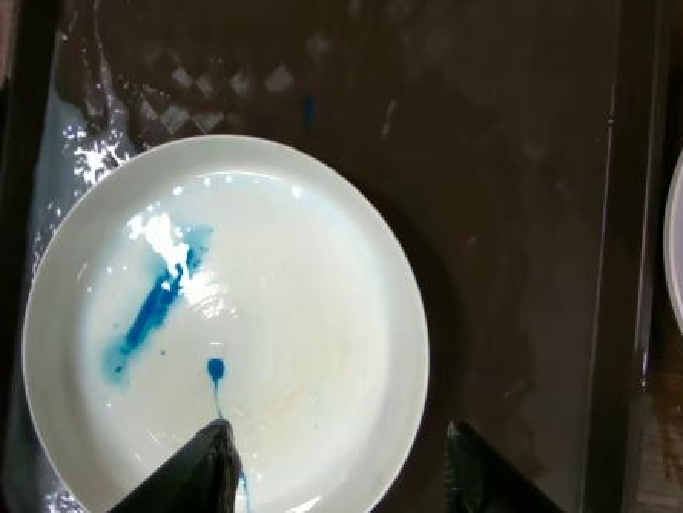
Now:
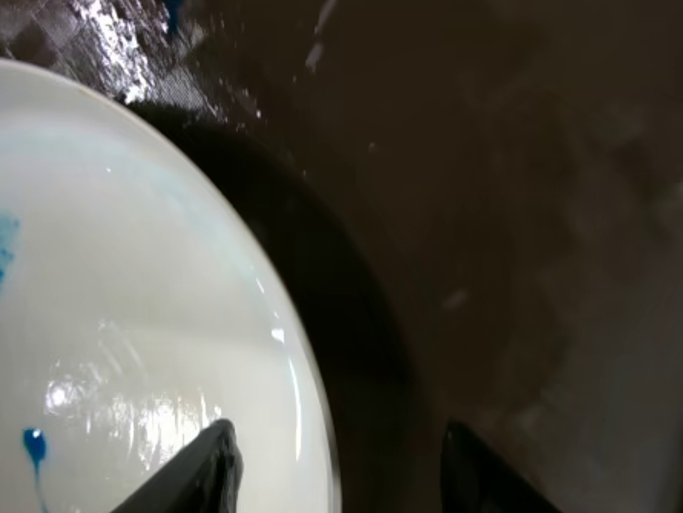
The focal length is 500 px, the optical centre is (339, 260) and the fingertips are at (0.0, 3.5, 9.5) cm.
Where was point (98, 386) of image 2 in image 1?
[264, 321]
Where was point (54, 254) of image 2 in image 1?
[237, 244]
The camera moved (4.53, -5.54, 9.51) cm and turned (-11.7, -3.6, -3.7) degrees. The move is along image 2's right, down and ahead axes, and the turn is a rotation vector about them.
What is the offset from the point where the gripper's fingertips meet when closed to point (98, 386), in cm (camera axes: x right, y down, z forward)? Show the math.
Same point in image 1: (264, 321)
Lens distortion: small
Without the rotation = (264, 321) rotated by (11.7, 3.6, 3.7) degrees = (296, 215)
Shift in x = 296 - 98 = 198 px
Pixels from centre = 296 - 339 = -43 px
Depth = (focal length × move right - pixels from centre × move ahead) / shift = (500 × 4.53 - (-43) × 9.51) / 198 = (2265 - (-408.93)) / 198 = 2673.93 / 198 = 13.5 cm
Right of the camera = (x - centre x) × depth / focal length = (98 - 339) × 13.5 / 500 = -6.5 cm
Down from the camera = (y - centre y) × depth / focal length = (386 - 260) × 13.5 / 500 = 3.4 cm
From the fingertips = (right, down, depth) - fingertips = (-6.5, 3.4, 13.5) - (0.0, 3.5, 9.5) = (-6.5, -0.1, 4.0) cm
Between the fingers? no
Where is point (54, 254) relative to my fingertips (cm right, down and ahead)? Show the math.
Same point in image 1: (237, 244)
Lens distortion: small
Without the rotation = (237, 244) rotated by (11.7, 3.6, 3.7) degrees = (272, 135)
Shift in x = 272 - 54 = 218 px
Pixels from centre = 272 - 339 = -67 px
Depth = (focal length × move right - pixels from centre × move ahead) / shift = (500 × 4.53 - (-67) × 9.51) / 218 = (2265 - (-637.17)) / 218 = 2902.17 / 218 = 13.3 cm
Right of the camera = (x - centre x) × depth / focal length = (54 - 339) × 13.3 / 500 = -7.6 cm
Down from the camera = (y - centre y) × depth / focal length = (254 - 260) × 13.3 / 500 = -0.2 cm
From the fingertips = (right, down, depth) - fingertips = (-7.6, -0.2, 13.3) - (0.0, 3.5, 9.5) = (-7.6, -3.7, 3.8) cm
Between the fingers? no
